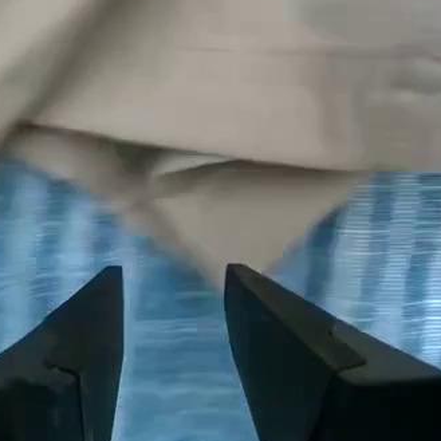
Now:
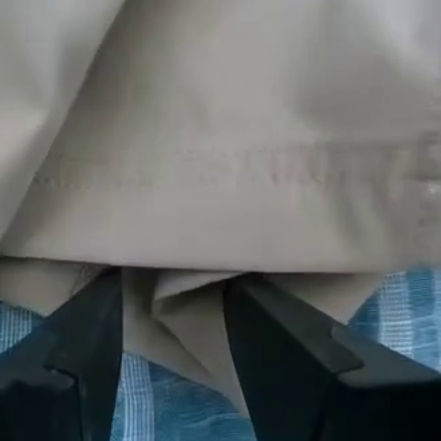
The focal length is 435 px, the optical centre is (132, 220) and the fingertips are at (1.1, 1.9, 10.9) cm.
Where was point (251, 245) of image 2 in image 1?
[245, 135]
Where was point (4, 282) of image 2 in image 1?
[28, 146]
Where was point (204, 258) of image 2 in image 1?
[204, 142]
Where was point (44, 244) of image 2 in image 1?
[66, 114]
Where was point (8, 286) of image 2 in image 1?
[31, 150]
